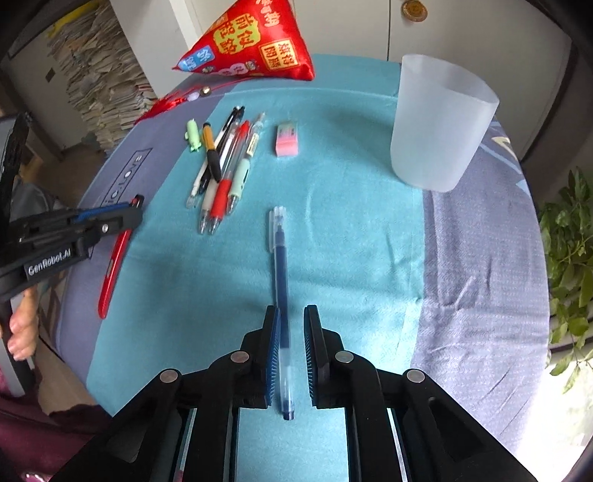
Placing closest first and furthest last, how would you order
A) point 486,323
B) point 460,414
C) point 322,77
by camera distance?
point 460,414
point 486,323
point 322,77

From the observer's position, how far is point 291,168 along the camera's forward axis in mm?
197

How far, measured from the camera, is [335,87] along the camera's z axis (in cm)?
25.9

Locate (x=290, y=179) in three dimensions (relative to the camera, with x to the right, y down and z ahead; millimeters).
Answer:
(-5, -51, 191)

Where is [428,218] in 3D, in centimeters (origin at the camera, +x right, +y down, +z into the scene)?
(10.2, -1.9, 16.0)

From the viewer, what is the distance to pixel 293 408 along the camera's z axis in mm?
113

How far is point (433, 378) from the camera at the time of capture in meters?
0.108

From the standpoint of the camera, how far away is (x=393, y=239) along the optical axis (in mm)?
155

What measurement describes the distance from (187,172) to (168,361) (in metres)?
0.179

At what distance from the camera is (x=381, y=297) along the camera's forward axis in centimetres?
13.6

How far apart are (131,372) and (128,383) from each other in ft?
0.040

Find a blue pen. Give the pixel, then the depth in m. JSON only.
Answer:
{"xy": [280, 280], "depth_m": 0.149}

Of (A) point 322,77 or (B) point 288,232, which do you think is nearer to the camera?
(B) point 288,232

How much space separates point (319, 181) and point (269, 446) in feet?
0.644

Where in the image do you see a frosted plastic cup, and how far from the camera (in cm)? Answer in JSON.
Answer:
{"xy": [439, 121], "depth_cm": 11.2}

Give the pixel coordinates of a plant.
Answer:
(567, 258)

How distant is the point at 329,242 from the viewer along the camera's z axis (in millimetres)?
159

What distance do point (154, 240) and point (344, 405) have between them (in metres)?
0.192

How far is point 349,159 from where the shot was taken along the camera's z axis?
196 millimetres

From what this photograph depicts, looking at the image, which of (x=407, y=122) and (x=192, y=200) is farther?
(x=192, y=200)
